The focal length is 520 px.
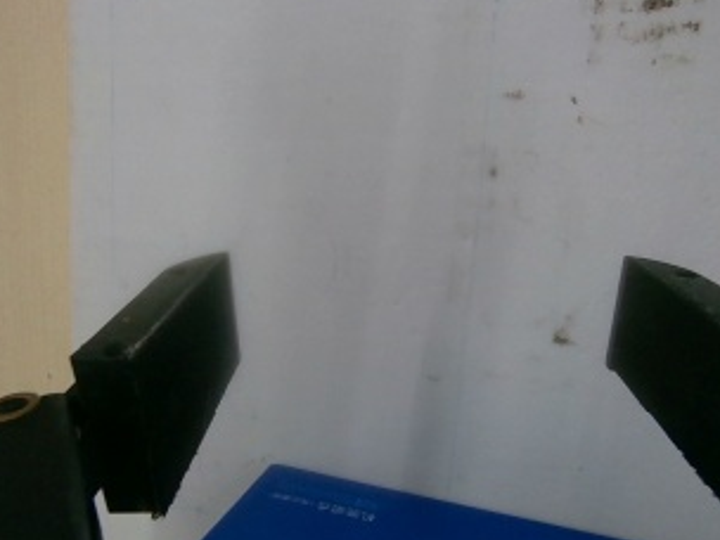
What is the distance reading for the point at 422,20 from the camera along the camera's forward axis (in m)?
0.21

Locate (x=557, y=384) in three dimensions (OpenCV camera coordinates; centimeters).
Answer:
(8.5, 5.0, 22.0)

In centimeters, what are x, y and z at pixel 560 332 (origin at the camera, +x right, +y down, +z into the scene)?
(8.5, 2.7, 21.7)

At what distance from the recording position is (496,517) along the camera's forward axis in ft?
0.75

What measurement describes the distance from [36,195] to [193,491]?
0.18 m

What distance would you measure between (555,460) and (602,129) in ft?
0.47

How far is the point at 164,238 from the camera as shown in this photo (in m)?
0.26

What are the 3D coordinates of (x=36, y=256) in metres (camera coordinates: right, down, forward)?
(-0.179, -0.007, 0.288)

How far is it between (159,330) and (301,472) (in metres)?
0.20

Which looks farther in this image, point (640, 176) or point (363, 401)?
point (363, 401)

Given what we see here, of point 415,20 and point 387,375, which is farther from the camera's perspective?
point 387,375

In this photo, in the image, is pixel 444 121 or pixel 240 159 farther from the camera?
pixel 240 159

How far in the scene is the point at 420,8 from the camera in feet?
0.70

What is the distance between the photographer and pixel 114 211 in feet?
0.86

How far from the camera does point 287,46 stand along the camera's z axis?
228mm

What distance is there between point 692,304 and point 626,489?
0.18 m

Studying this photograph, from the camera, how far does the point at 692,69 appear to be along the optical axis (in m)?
0.19

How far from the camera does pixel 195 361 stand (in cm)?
8.5

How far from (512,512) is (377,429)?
72 mm

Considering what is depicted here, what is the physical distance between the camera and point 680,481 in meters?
0.21

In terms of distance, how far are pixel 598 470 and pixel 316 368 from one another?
0.13 metres
